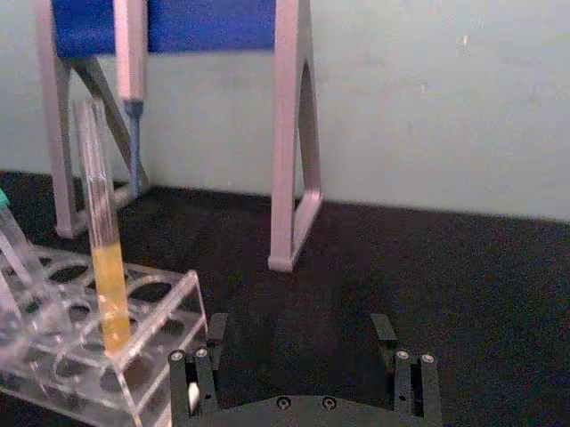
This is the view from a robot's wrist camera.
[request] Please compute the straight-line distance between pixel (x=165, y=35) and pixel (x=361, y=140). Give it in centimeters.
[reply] Roughly 25.5 cm.
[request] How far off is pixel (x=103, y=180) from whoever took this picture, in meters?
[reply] I'd say 0.227 m.
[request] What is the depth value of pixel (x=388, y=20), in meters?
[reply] It's about 0.386 m away.
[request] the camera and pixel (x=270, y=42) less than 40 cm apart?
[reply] yes
